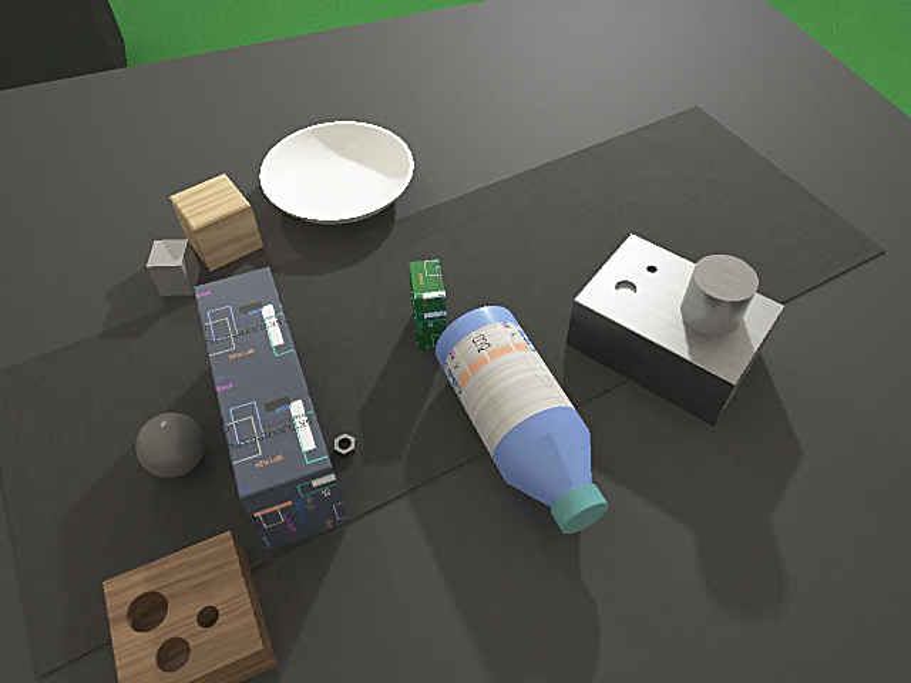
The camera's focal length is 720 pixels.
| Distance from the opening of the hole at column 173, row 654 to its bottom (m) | 0.013 |
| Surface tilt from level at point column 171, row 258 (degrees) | 1 |
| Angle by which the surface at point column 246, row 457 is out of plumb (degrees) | 90 |
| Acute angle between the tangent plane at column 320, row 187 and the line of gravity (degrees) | 90 |
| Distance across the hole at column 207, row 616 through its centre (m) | 0.011 |
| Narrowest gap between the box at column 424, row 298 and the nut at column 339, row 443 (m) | 0.084 |
